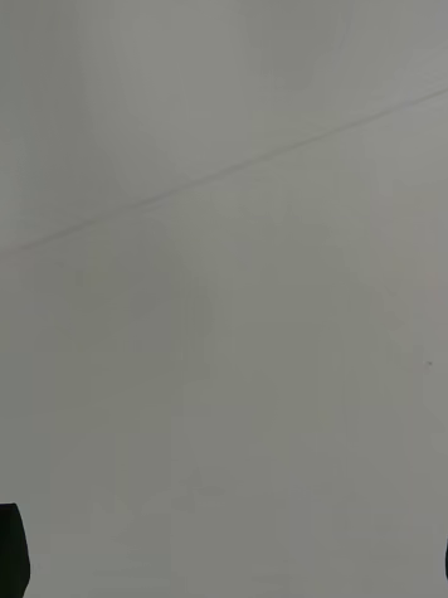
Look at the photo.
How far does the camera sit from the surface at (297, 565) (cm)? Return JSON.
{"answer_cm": 28.3}

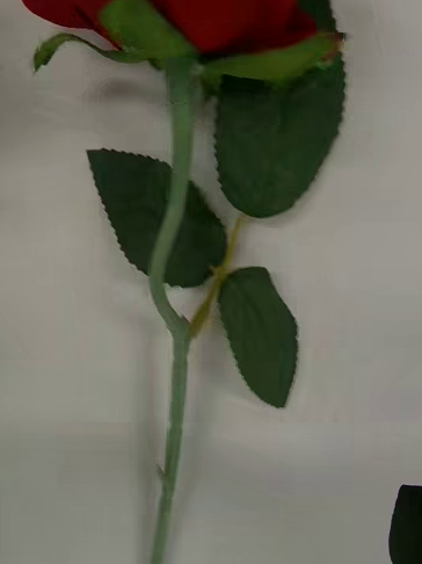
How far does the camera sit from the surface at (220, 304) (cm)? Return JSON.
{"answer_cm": 16.4}

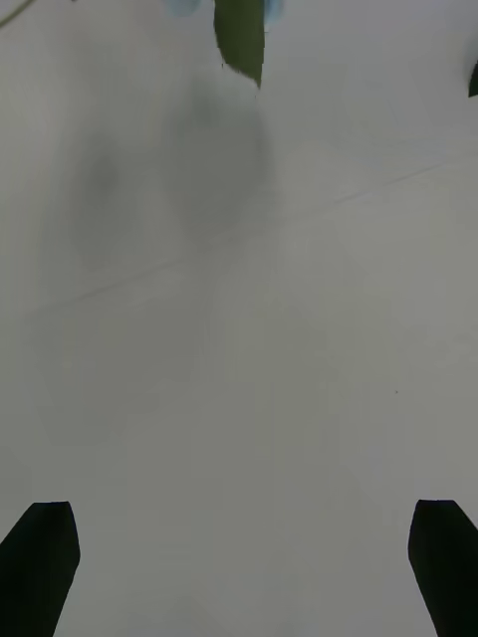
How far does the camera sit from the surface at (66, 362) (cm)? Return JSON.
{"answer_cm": 36.1}

